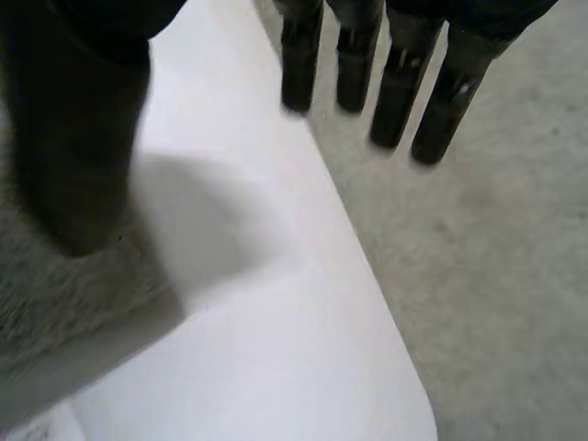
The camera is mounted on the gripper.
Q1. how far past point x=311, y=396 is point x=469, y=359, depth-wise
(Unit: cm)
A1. About 21 centimetres further away.

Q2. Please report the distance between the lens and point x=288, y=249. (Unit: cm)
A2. Around 31 centimetres.

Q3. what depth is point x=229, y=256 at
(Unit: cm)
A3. Its depth is about 23 centimetres.

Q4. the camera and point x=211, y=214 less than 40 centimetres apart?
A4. yes

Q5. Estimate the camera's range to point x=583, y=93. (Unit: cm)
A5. Close to 39 centimetres.

